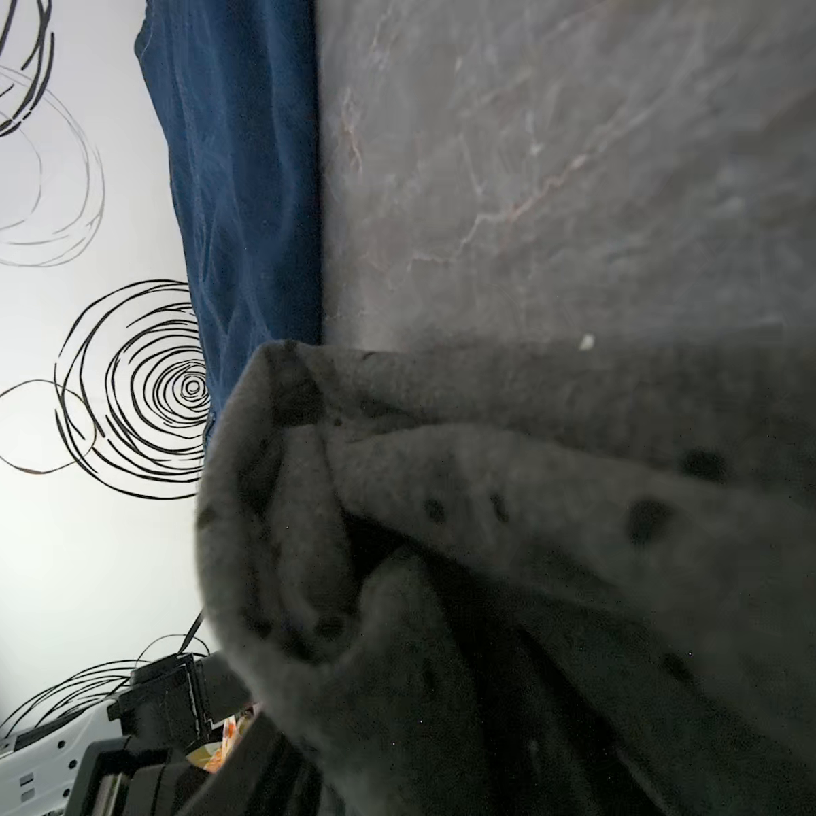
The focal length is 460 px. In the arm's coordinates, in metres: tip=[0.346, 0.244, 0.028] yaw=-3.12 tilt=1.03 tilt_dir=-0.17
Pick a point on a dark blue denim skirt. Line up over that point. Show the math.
Dark blue denim skirt: at (245, 177)
Where the gripper would land: (498, 629)
Gap right in the picture ≈ -0.144 m
Gap up in the picture ≈ 0.104 m
Picture right, in the arm's axes = (cos(yaw), sin(yaw)) = (cos(-3.12), sin(-3.12)) = (-1.000, -0.022)
Picture up, in the arm's axes = (-sin(yaw), cos(yaw)) = (0.022, -1.000)
Move = gap right × picture right + gap up × picture up = -0.144 × (-1.000, -0.022) + 0.104 × (0.022, -1.000) = (0.146, -0.101) m
Target = tip + move = (0.346, 0.244) + (0.146, -0.101) = (0.492, 0.143) m
Distance to move = √(0.146² + (-0.101)²) = 0.178 m
Lined up to begin with (within 0.02 m)? 0.178 ≥ 0.02, so no
